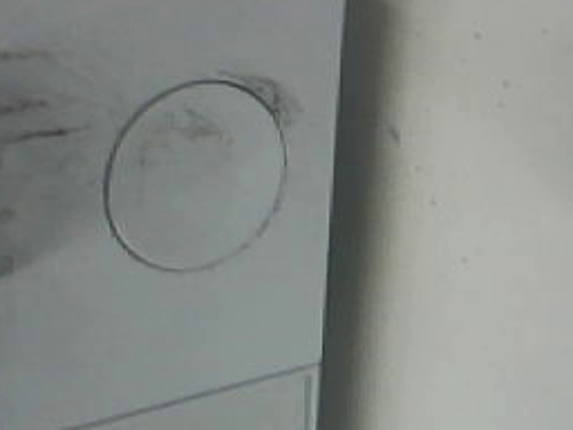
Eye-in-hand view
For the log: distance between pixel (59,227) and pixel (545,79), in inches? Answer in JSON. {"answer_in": 3.2}
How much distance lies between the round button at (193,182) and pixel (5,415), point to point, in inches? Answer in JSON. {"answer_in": 2.1}
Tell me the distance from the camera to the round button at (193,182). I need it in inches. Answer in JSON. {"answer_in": 7.8}
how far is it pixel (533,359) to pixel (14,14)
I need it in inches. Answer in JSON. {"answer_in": 4.0}
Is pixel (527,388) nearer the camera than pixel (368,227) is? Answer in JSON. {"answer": true}
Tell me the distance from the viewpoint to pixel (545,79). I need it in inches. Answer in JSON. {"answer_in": 7.1}
